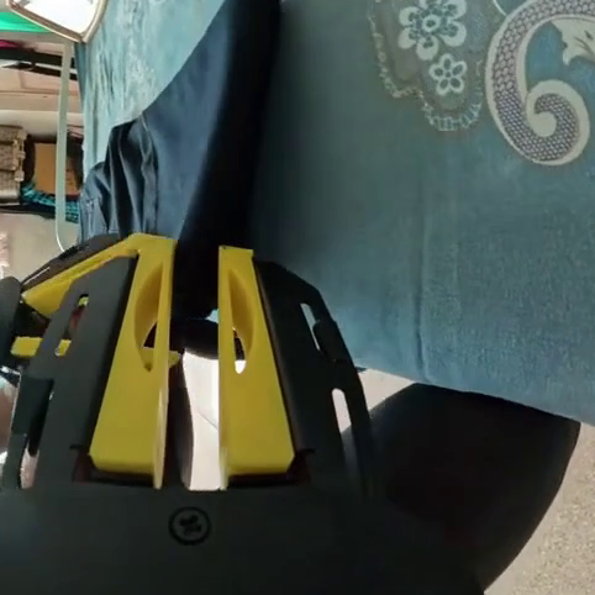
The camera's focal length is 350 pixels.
Ranking point (x=364, y=242) and point (x=493, y=232) by depth, the farther comes out as point (x=364, y=242).
The z-distance from the camera to point (x=108, y=174) is 655 mm.
Out of point (x=416, y=114) and point (x=38, y=174), the one further from the camera is point (x=38, y=174).
Point (x=493, y=232) and point (x=89, y=31) are 1552 mm apart.
The 3D distance between point (x=416, y=114) and point (x=38, y=174) comes to 3240 mm.
